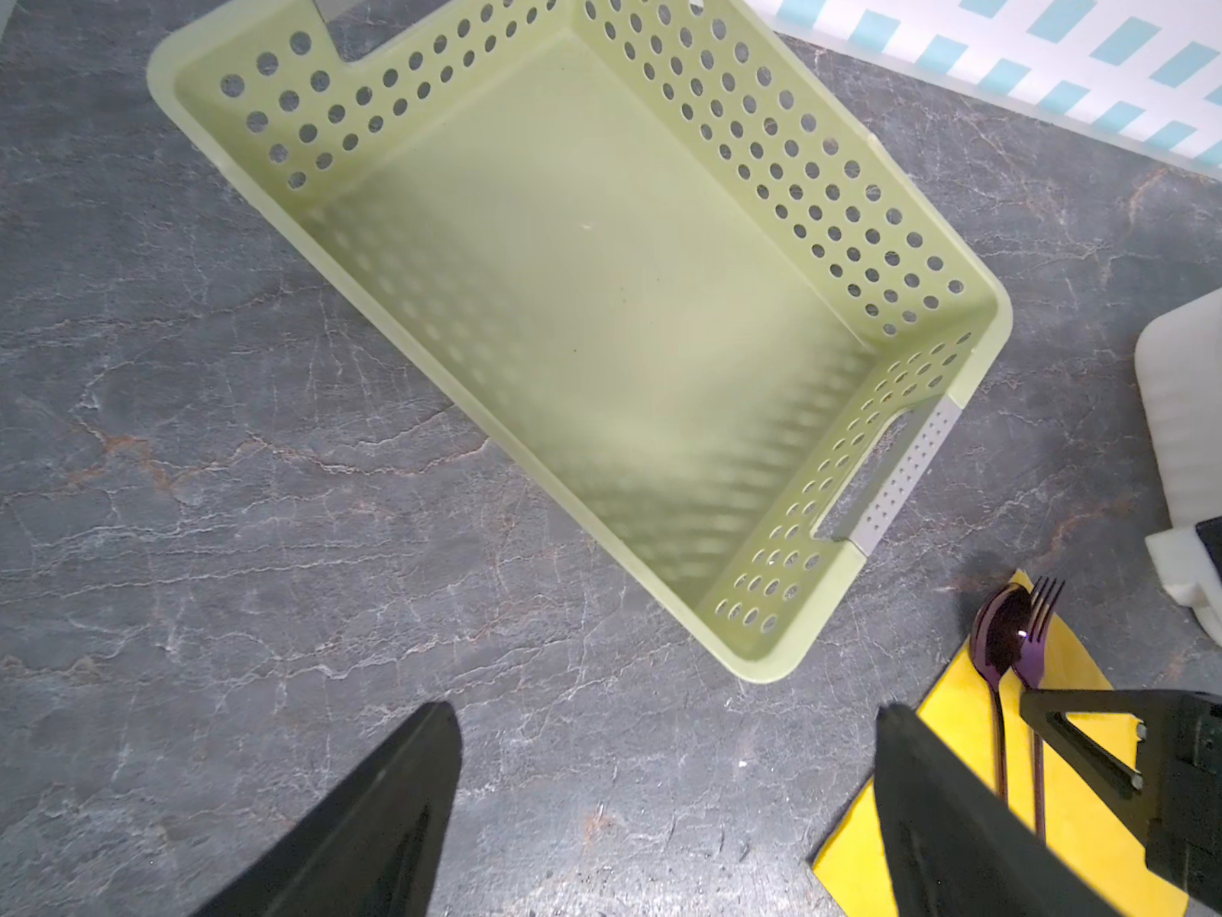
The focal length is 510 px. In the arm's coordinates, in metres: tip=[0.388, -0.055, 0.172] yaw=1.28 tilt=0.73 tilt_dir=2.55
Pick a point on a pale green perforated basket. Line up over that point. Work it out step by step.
Pale green perforated basket: at (584, 192)
Where the gripper would land: (573, 634)
Offset right in the image ≈ -0.001 m
Offset up in the image ≈ 0.220 m
Image right, in the arm's axes = (cos(yaw), sin(yaw)) = (cos(1.28), sin(1.28)) = (0.287, 0.958)
Image up, in the arm's axes = (-sin(yaw), cos(yaw)) = (-0.958, 0.287)
Move = offset right * image right + offset up * image up = -0.001 * (0.287, 0.958) + 0.220 * (-0.958, 0.287) = (-0.211, 0.062) m
Goal = tip + move = (0.388, -0.055) + (-0.211, 0.062) = (0.177, 0.007) m
Length of the move = sqrt((-0.211)^2 + 0.062^2) = 0.220 m
Lined up to begin with (within 0.02 m)? 0.220 >= 0.02, so no
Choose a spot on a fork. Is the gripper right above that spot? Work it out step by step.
Fork: at (1047, 587)
Where the gripper would land: (573, 634)
Offset right in the image ≈ 0.289 m
Offset up in the image ≈ 0.015 m
Image right, in the arm's axes = (cos(yaw), sin(yaw)) = (cos(1.28), sin(1.28)) = (0.287, 0.958)
Image up, in the arm's axes = (-sin(yaw), cos(yaw)) = (-0.958, 0.287)
Move = offset right * image right + offset up * image up = 0.289 * (0.287, 0.958) + 0.015 * (-0.958, 0.287) = (0.069, 0.281) m
Goal = tip + move = (0.388, -0.055) + (0.069, 0.281) = (0.457, 0.226) m
Length of the move = sqrt(0.069^2 + 0.281^2) = 0.289 m
Lined up (within 0.02 m)? 0.289 >= 0.02, so no
